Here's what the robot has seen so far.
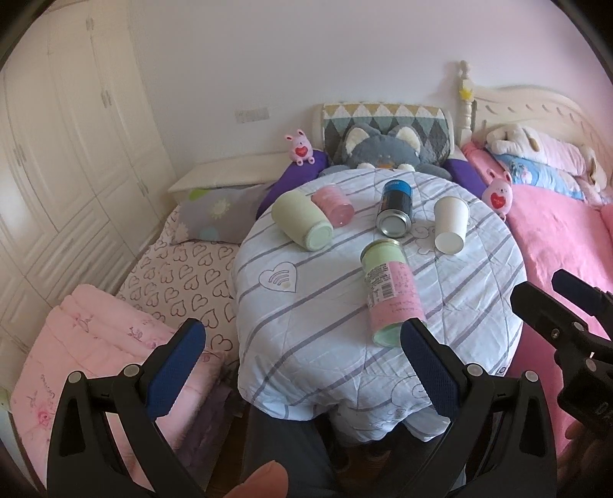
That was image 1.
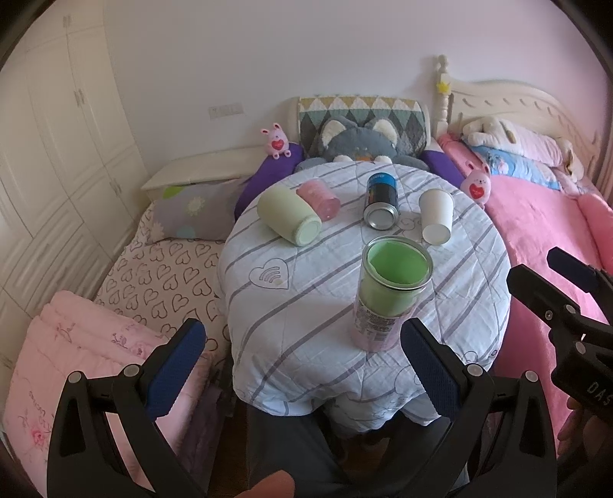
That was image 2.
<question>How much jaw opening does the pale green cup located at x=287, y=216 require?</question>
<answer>7.4 cm</answer>
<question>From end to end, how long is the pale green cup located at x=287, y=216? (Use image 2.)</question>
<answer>12.5 cm</answer>
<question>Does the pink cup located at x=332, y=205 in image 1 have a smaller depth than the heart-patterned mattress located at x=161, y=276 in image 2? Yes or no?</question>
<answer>Yes</answer>
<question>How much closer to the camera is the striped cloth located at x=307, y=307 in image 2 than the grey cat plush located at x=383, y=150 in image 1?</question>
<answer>62.5 cm</answer>
